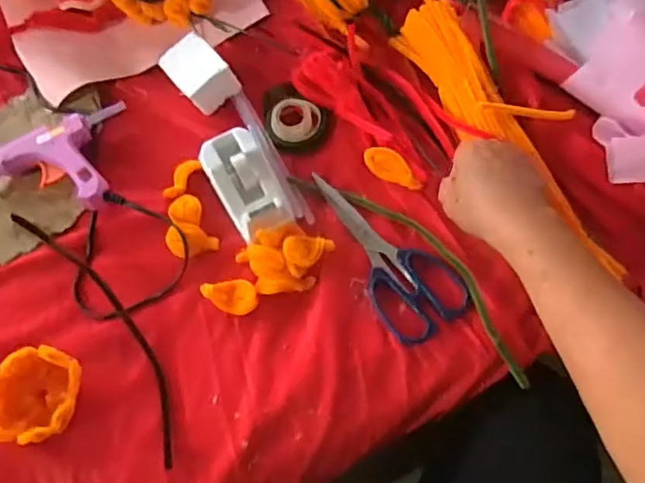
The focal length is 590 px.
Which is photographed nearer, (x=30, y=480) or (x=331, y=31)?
(x=30, y=480)

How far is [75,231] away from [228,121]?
0.176 m

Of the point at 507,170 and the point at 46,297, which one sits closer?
the point at 507,170

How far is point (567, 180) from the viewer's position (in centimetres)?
54.7

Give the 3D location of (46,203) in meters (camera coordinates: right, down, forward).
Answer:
(-0.266, -0.036, 0.570)

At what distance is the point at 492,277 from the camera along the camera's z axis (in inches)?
19.51

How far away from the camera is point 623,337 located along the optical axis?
0.348m

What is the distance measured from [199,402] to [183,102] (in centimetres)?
28.8

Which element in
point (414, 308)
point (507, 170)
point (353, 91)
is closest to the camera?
point (507, 170)

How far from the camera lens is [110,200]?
536 mm

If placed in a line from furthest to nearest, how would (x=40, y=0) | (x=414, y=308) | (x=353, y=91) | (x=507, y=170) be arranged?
(x=40, y=0), (x=353, y=91), (x=414, y=308), (x=507, y=170)

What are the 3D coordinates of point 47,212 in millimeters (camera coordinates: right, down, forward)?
(-263, -28, 567)

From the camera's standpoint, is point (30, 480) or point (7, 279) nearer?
point (30, 480)

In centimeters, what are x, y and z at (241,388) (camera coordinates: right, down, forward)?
(-6.5, 11.9, 47.7)

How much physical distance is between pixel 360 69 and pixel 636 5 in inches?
9.56

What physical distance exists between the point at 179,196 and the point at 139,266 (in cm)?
7.4

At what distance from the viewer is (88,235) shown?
53.6 cm

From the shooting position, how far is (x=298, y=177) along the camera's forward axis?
21.26 inches

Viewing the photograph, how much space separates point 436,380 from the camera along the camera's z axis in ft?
1.567

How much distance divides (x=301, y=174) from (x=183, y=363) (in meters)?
0.195

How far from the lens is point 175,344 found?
0.495 meters

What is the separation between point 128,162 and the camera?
0.555m

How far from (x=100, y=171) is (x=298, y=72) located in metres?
0.207
